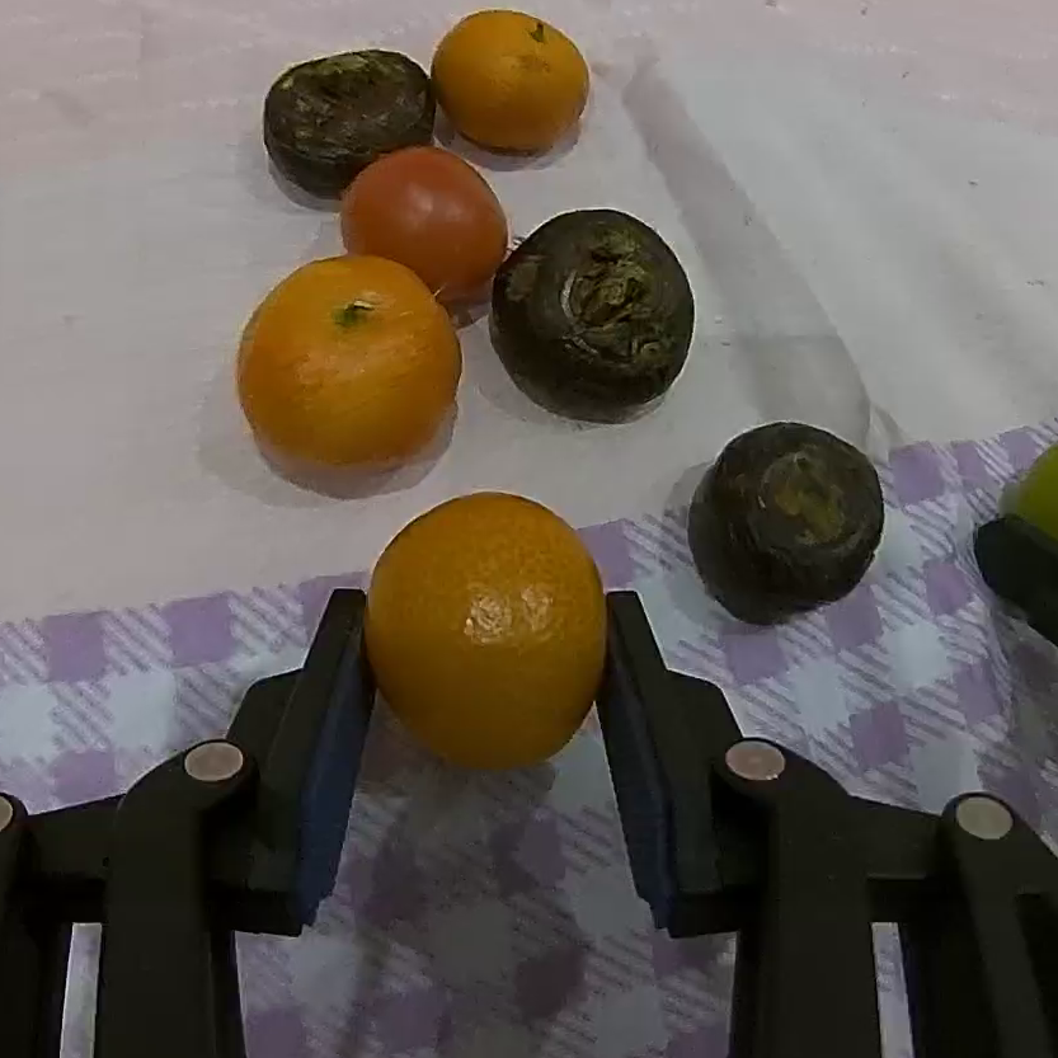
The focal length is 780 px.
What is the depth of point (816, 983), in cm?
4.6
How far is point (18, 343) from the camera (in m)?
0.153
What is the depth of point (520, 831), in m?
0.124
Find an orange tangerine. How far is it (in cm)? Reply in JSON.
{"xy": [485, 631], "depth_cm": 10.1}
